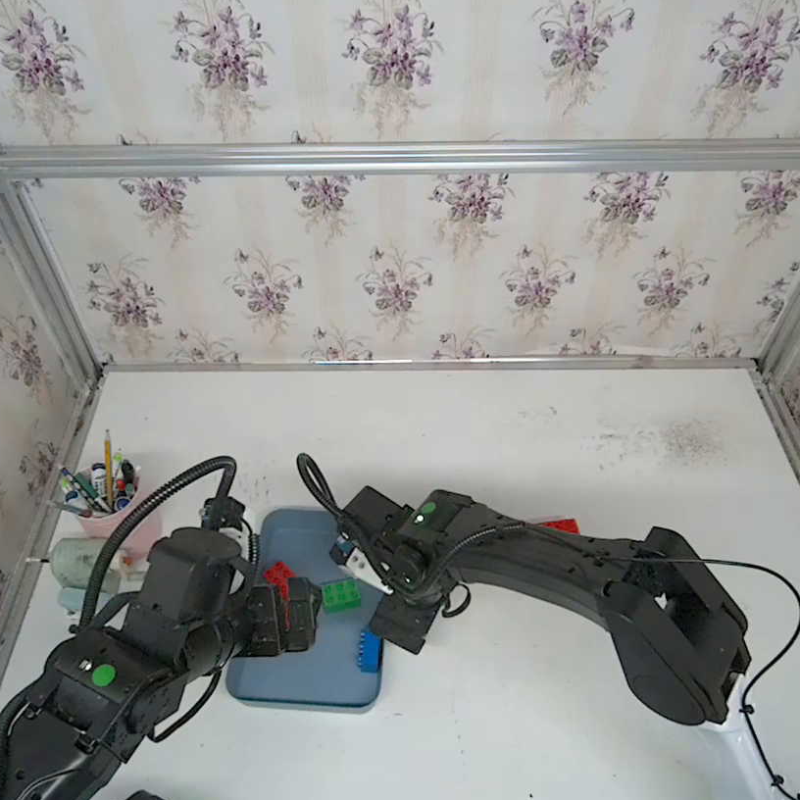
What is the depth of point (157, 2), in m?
0.850
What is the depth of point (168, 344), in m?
1.242
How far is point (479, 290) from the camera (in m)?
1.188
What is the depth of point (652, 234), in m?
1.113
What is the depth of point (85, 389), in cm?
126.5
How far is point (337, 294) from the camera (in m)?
1.180
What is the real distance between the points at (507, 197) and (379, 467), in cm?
44.6
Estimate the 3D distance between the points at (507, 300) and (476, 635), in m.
0.560
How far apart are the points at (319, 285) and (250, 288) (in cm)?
11.3
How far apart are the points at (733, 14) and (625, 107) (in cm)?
15.5
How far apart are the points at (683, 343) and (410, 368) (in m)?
0.489
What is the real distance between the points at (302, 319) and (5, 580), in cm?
59.6
